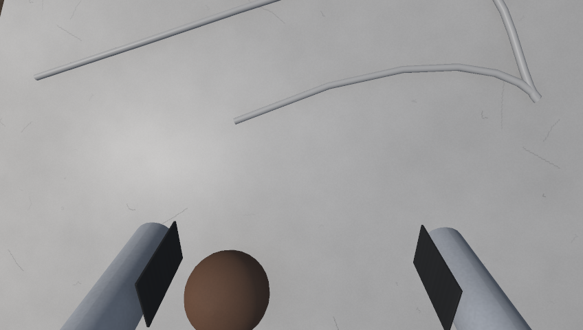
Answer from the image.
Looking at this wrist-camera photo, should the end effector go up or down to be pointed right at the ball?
down
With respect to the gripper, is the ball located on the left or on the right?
left
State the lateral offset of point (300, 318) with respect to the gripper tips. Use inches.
right 0.1 inches
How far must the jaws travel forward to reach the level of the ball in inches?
0.6 inches
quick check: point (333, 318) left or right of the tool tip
right
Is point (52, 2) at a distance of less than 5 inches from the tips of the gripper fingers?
no
